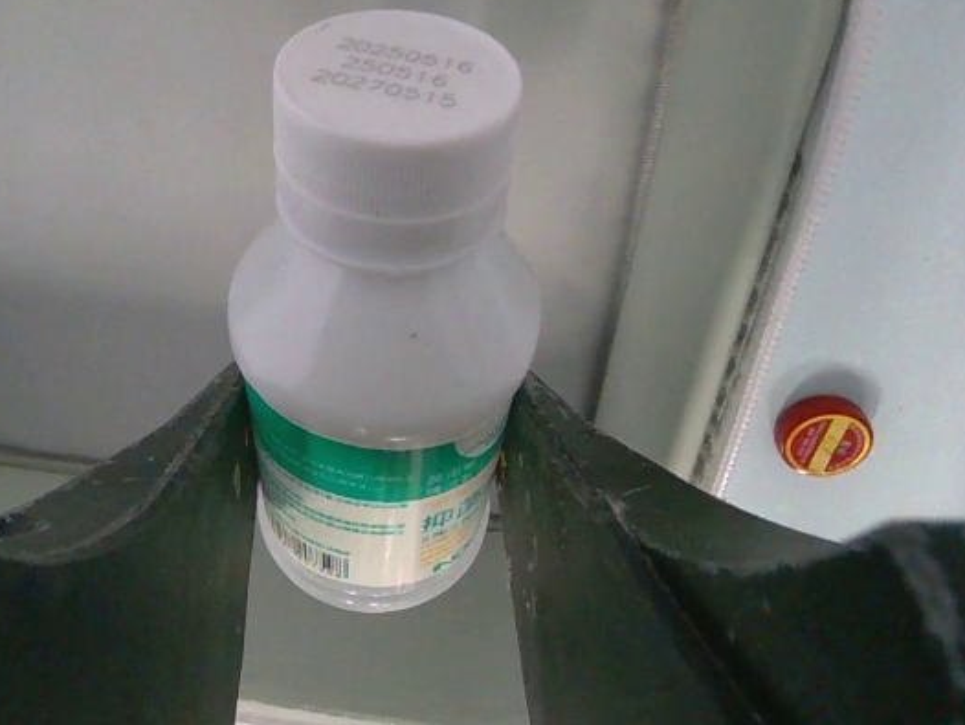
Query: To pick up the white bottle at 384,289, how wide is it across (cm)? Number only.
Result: 4.3
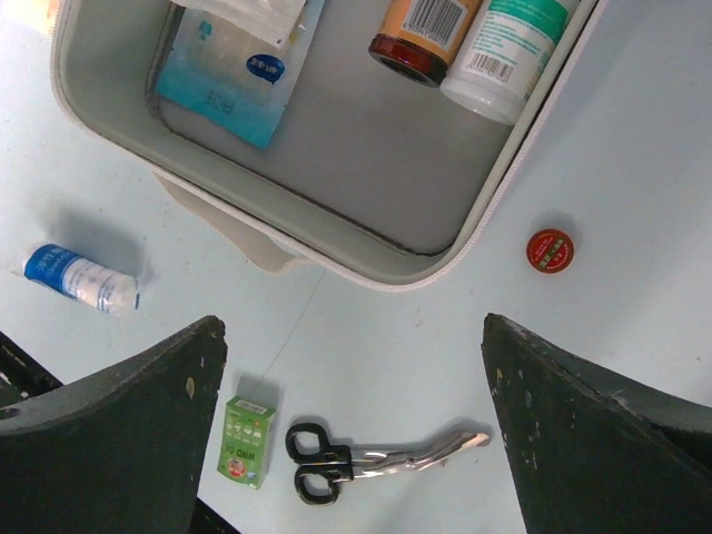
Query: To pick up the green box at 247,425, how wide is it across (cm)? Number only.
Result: 3.6
